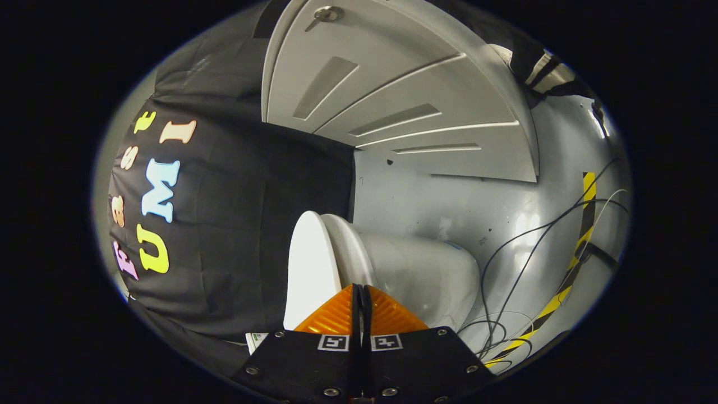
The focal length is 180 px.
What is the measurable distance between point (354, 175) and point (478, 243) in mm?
813

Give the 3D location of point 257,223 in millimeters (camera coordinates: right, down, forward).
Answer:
(-519, 79, 782)

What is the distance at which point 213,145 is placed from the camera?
637 millimetres

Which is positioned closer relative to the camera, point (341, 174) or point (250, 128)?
point (250, 128)

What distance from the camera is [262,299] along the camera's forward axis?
760 millimetres

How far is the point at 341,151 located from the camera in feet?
3.551

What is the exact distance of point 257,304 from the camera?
2.419 feet

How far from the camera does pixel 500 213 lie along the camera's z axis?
0.360 m

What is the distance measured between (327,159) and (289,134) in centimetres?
27.7

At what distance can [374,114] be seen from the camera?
220 millimetres

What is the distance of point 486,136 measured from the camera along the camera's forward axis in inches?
6.88

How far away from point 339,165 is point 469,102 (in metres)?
0.984

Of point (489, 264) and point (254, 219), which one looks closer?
point (489, 264)

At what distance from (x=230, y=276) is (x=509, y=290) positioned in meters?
1.112

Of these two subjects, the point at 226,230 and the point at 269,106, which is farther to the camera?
the point at 226,230

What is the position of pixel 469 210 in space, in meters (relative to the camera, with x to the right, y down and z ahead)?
(0.282, 0.004, 0.439)

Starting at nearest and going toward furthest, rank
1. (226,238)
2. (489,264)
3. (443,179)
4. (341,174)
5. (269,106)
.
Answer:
(269,106) < (489,264) < (443,179) < (226,238) < (341,174)

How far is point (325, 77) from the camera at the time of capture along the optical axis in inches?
5.47

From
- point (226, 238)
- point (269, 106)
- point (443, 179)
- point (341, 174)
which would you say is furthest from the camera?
point (341, 174)

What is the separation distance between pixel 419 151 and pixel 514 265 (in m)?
0.373

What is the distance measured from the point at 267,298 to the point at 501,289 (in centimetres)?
102.0

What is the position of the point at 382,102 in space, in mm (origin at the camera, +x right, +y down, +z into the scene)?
(21, -141, 178)

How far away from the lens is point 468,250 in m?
0.426
